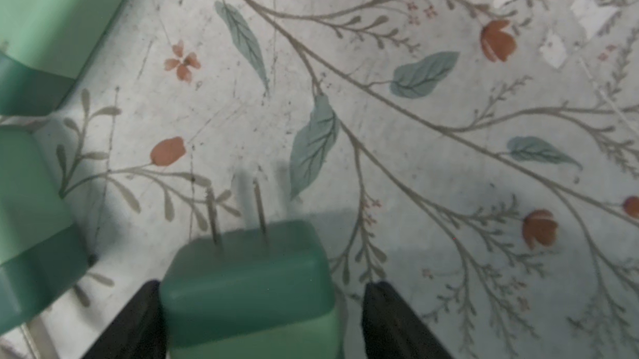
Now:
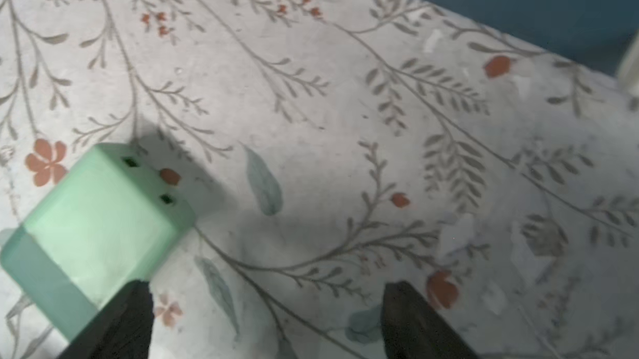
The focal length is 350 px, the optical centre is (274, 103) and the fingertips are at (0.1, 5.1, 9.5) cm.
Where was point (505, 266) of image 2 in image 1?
[566, 16]
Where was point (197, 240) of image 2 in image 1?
out of view
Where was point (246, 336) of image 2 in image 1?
[276, 92]
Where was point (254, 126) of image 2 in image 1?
out of view
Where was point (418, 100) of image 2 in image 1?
out of view
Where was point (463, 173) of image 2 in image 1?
out of view
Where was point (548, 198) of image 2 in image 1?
out of view
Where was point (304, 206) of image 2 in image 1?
out of view
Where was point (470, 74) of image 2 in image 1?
out of view
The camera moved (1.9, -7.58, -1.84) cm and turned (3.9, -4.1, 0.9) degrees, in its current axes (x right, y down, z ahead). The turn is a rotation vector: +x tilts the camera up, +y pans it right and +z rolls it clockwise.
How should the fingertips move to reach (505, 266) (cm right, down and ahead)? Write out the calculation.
In image 1: (566, 16)
Lens distortion: small
With the camera's turn undone = (566, 16) rotated by (-3.9, 4.1, -0.9) degrees = (605, 31)
Disparity in y = 31 - 266 = -235 px
Pixels from centre = 31 - 103 = -72 px
Depth = (focal length * move down - pixels from centre * move ahead) / disparity = (350 * (-7.58) - (-72) * (-1.84)) / (-235) = (-2653 - 132.48) / (-235) = -2785.48 / (-235) = 11.9 cm
Right of the camera ≈ 7.9 cm
Down from the camera ≈ 5.2 cm
From the fingertips = (right, down, depth) - fingertips = (7.9, 5.2, 11.9) - (0.1, 5.1, 9.5) = (7.8, 0.1, 2.4) cm
If I closed now, would that point be between the fingertips? no
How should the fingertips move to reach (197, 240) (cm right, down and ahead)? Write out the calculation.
In image 1: out of view, so can't triangulate
Depth by eye ≈ 13.2 cm
Right of the camera ≈ -2.9 cm
Down from the camera ≈ 4.8 cm
From the fingertips = (right, down, depth) - fingertips = (-2.9, 4.8, 13.2) - (0.1, 5.1, 9.5) = (-3.0, -0.3, 3.7) cm
If I closed now, would that point be between the fingertips? no
